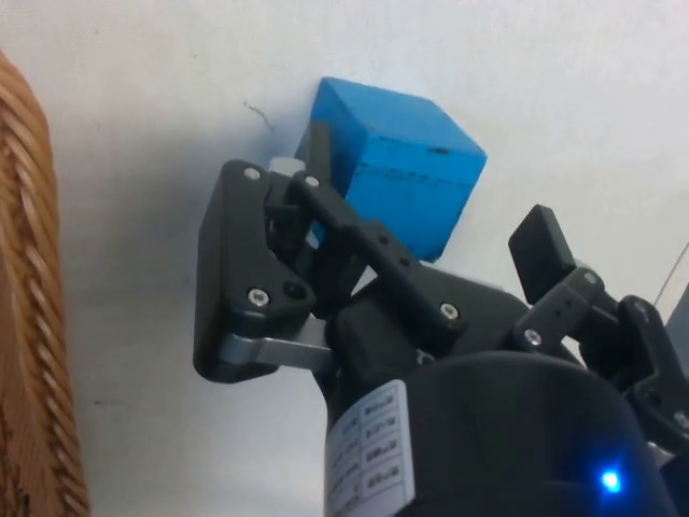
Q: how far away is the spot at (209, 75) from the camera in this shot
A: About 234 millimetres.
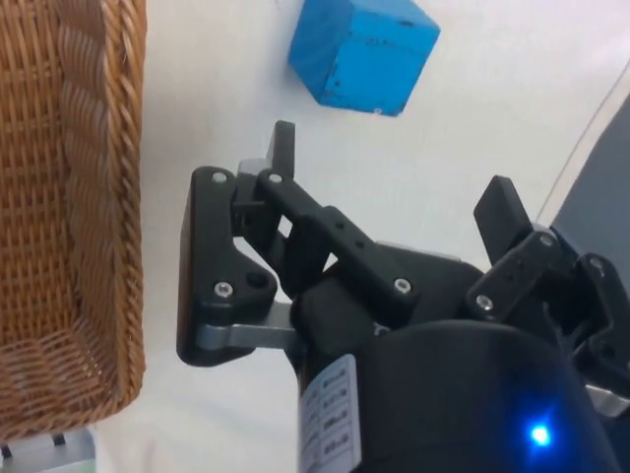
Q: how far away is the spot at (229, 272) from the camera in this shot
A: About 147 millimetres.
